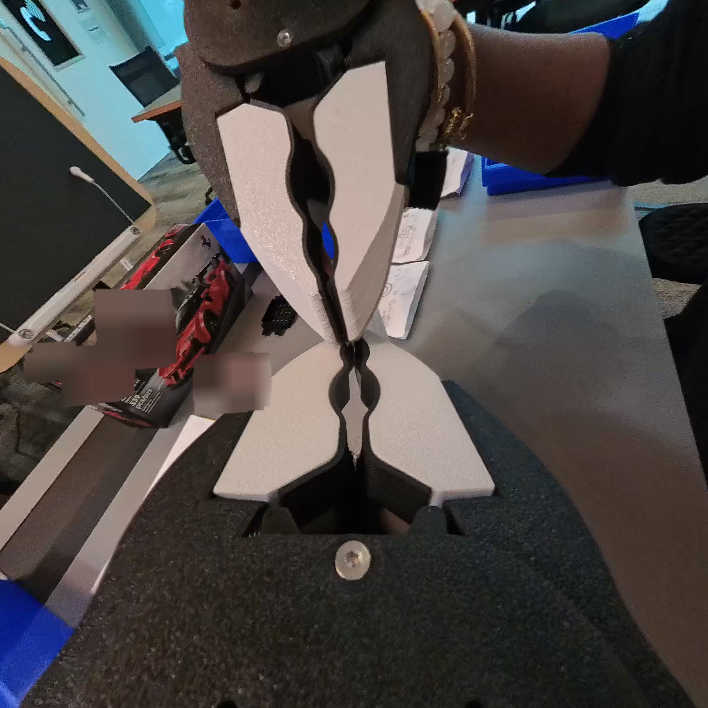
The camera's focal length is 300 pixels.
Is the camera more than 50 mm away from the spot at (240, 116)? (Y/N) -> Y
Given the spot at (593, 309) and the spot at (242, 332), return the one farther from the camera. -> the spot at (242, 332)
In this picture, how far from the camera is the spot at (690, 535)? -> about 204 mm
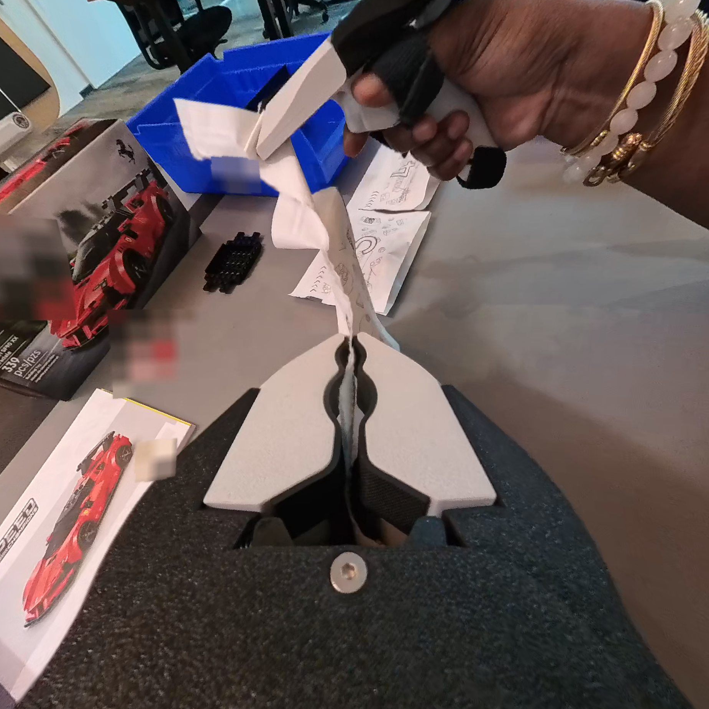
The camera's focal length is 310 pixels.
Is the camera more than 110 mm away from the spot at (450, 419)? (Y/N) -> N
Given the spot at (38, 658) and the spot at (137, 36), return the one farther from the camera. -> the spot at (137, 36)
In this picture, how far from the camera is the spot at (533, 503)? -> about 63 mm
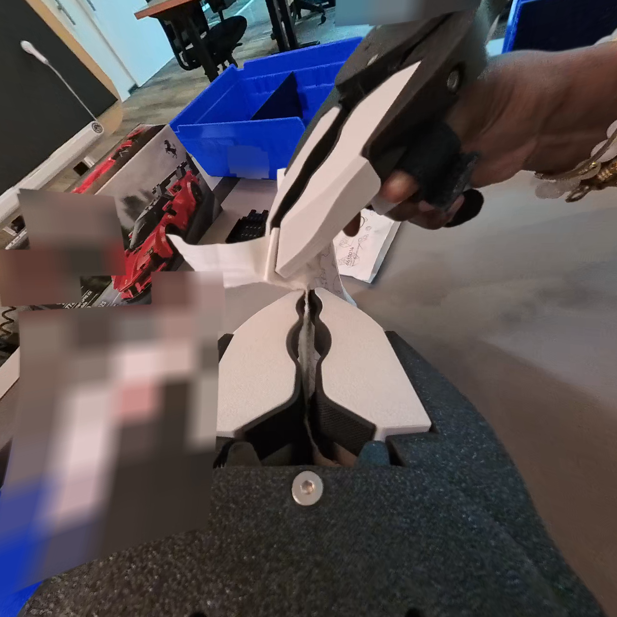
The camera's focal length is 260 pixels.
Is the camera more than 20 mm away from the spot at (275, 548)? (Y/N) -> Y
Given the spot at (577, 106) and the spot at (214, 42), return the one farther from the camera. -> the spot at (214, 42)
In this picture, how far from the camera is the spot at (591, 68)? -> about 119 mm
